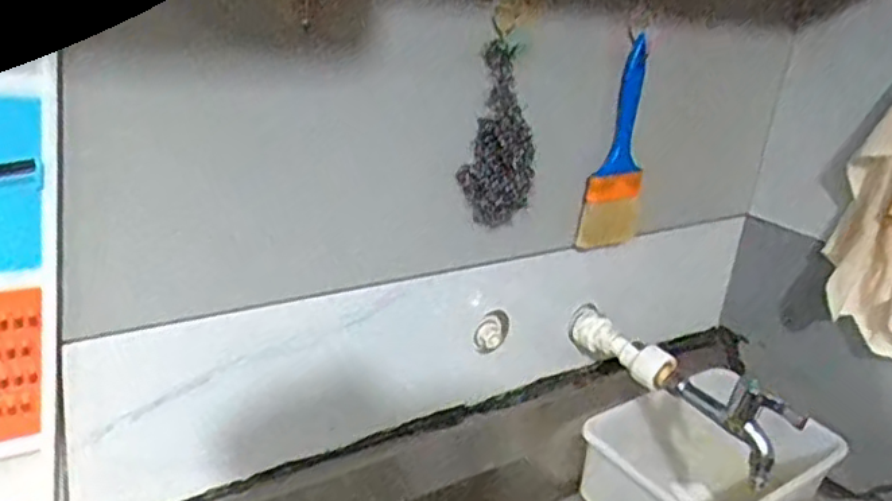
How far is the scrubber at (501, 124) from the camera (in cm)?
66.8
